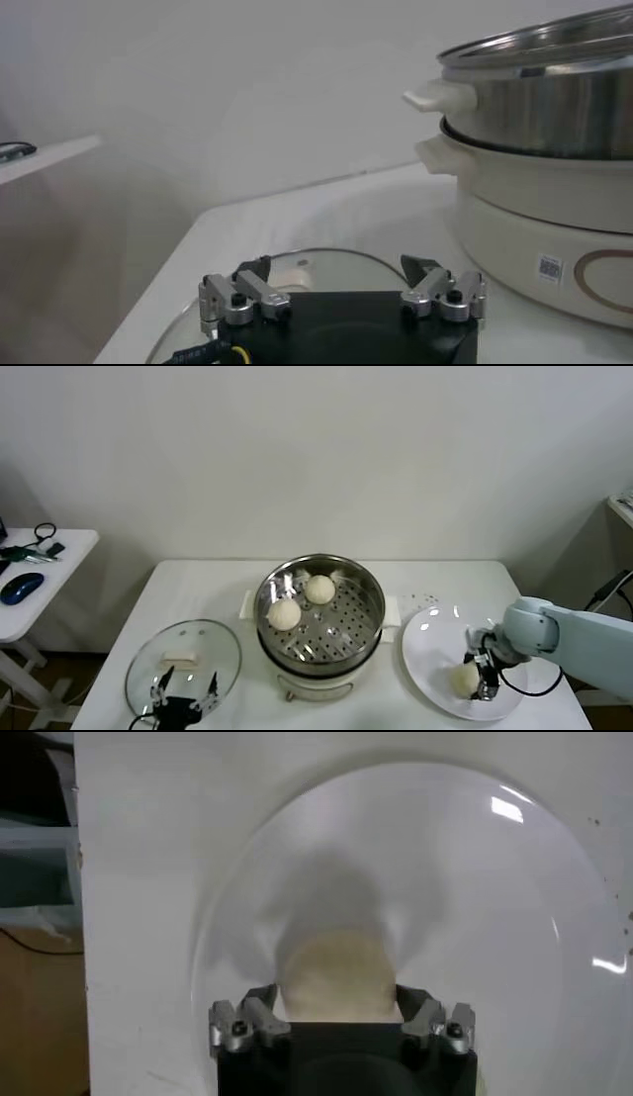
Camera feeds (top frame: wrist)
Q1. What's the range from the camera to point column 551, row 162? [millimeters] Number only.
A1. 222

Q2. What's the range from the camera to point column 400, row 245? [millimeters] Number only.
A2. 420

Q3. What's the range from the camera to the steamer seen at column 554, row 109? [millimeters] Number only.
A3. 214

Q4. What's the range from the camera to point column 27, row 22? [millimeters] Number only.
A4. 576

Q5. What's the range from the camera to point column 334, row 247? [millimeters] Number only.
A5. 456

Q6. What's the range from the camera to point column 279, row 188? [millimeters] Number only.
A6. 697

